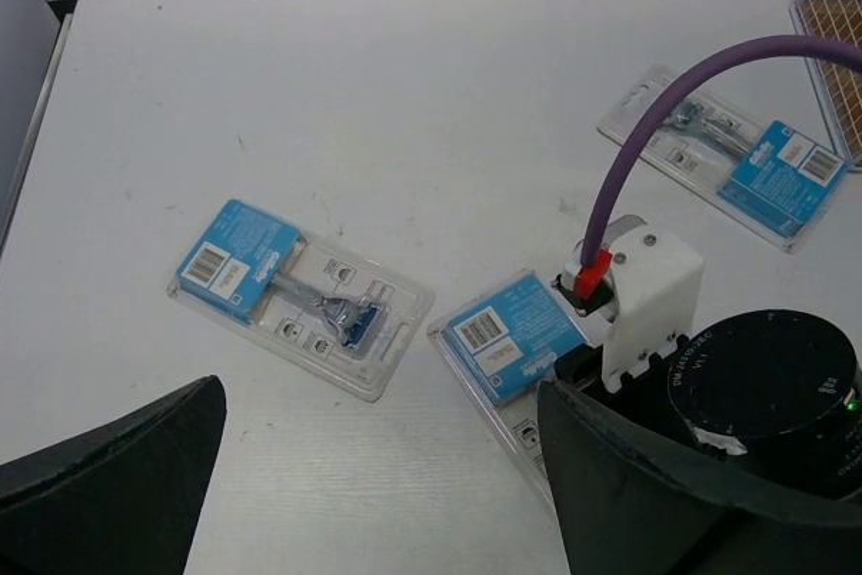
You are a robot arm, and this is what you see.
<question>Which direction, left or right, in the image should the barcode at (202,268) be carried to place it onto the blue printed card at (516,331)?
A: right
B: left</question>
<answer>A: right</answer>
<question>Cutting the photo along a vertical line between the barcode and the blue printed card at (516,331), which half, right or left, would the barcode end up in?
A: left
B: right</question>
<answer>A: left</answer>
